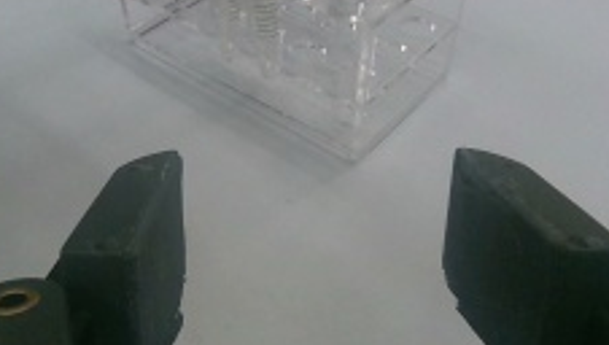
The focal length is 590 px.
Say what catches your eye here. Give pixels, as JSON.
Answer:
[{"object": "clear rack", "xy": [297, 6]}]

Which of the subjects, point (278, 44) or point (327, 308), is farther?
point (278, 44)

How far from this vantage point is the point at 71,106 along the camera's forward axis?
0.935 ft

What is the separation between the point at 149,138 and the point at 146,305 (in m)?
0.20

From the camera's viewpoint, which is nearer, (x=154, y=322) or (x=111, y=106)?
(x=154, y=322)

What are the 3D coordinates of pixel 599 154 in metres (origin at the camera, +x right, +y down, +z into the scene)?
(0.131, -0.008, 0.268)

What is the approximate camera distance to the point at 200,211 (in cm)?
24.1

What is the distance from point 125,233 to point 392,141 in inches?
8.17

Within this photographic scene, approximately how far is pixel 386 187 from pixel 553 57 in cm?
13.5

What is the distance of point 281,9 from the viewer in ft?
0.79

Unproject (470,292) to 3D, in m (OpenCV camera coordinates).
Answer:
(0.027, 0.020, 0.097)

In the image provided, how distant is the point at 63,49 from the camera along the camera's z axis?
0.32m

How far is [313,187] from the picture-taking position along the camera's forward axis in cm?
25.1

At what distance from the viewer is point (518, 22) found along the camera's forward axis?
0.34 metres

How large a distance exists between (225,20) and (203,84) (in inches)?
1.61

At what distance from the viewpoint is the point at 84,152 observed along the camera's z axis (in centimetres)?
26.4

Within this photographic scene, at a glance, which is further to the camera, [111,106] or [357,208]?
[111,106]

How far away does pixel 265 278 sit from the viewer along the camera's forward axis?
0.22 metres
